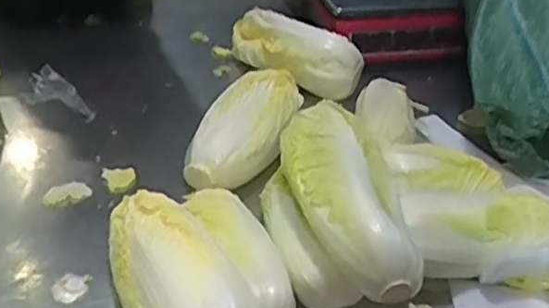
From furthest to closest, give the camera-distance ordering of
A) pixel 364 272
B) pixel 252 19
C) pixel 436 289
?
pixel 252 19 → pixel 436 289 → pixel 364 272

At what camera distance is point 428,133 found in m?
0.99

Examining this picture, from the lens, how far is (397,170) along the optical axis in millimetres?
862

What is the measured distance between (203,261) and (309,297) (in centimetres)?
12.8

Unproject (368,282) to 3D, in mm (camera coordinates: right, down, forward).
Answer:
(87, 119, 626)

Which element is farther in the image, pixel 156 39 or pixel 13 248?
pixel 156 39

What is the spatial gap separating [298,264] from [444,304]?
180mm

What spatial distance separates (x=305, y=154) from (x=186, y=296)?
198 millimetres

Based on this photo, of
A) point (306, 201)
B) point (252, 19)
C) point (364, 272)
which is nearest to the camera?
point (364, 272)

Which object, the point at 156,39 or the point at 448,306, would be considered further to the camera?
the point at 156,39

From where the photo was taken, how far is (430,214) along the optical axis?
2.334 ft

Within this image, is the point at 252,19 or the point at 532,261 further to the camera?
the point at 252,19

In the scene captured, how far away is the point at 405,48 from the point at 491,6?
193 millimetres

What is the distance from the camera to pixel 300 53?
1.04 m

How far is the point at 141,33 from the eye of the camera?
3.951 ft

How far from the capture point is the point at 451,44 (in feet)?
3.56

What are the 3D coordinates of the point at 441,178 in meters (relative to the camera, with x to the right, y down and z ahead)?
(0.206, 0.031, 0.837)

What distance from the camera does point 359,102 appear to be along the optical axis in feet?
3.28

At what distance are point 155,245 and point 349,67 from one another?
491 mm

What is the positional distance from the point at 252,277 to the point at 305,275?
59mm

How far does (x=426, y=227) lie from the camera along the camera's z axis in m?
0.71

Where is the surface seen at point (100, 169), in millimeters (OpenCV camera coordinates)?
(-222, 20, 869)

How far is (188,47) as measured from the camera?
3.764 feet
